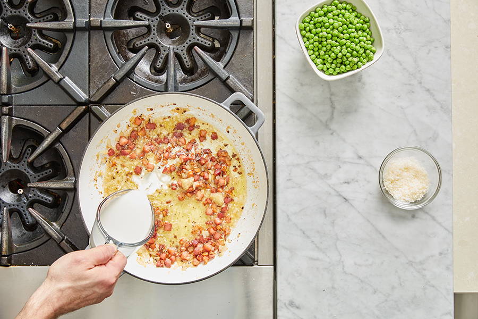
The camera sees the skillet handle at a depth of 0.961 metres.
The width of the white skillet is 0.297 metres.
From the image, the width of the glass bowl seen at [427, 166] is estimated at 0.098 metres.
The real-world width of the pan rim is close to 0.292 metres.
The physical width of the grated parmesan cheese comes out to 0.067 metres.
